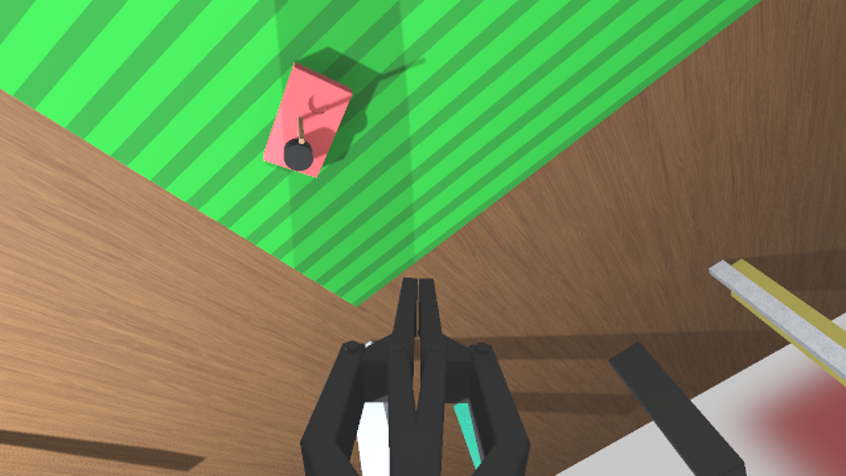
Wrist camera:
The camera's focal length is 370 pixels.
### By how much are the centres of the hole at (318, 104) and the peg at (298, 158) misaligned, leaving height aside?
0.060 metres

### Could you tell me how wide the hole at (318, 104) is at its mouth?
0.022 metres

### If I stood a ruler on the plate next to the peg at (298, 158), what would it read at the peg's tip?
0.019 metres

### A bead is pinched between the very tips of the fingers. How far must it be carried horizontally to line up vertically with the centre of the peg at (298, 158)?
0.088 metres

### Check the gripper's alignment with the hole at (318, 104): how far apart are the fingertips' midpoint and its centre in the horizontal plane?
0.031 metres

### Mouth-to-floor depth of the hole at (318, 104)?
0.003 metres

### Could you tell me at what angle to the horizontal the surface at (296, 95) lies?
0°

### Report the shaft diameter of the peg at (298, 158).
0.032 metres

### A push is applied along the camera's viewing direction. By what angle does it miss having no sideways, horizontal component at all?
41°

